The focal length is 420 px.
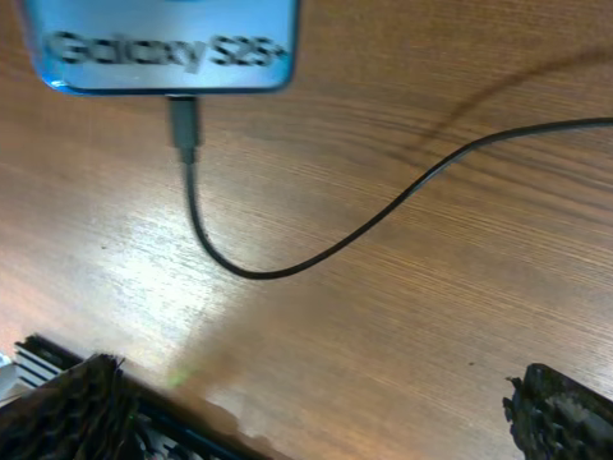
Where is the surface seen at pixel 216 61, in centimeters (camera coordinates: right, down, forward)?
(-2.8, -5.3, 13.1)

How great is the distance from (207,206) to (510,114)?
0.805 ft

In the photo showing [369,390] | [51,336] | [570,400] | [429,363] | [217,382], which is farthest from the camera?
[51,336]

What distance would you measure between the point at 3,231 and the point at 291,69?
519mm

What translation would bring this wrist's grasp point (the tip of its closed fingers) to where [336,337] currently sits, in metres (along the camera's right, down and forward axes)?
(0.021, 0.054, 0.245)

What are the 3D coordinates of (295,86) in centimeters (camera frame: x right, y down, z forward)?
(-0.7, -10.4, 30.0)

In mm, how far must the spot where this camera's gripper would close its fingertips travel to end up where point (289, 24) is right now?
106

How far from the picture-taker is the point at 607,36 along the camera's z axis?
0.705 ft

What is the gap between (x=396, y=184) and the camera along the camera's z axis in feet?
0.94

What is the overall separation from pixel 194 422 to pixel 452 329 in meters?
0.30

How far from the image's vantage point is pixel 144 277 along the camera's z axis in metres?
0.42

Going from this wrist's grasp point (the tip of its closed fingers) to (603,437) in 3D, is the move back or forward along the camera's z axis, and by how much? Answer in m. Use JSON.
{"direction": "back", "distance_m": 0.030}

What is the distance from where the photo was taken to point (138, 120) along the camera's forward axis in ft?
1.22

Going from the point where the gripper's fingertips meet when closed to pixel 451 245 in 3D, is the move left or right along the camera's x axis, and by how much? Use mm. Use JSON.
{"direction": "right", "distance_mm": 96}

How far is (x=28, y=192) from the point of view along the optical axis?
0.47m

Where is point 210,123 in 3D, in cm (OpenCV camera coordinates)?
(-7.8, -8.7, 34.1)

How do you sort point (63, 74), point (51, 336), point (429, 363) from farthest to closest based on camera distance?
point (51, 336)
point (429, 363)
point (63, 74)

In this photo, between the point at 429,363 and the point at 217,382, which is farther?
the point at 217,382

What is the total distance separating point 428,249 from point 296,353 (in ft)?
0.50

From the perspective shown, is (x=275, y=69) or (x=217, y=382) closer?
(x=275, y=69)

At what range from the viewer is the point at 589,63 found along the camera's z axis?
22.1cm

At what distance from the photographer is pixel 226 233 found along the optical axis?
1.187ft

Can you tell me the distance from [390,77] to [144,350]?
0.37 metres

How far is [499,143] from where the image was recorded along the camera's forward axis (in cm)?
25.1

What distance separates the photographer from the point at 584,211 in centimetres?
24.0

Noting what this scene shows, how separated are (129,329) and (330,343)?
23.7 cm
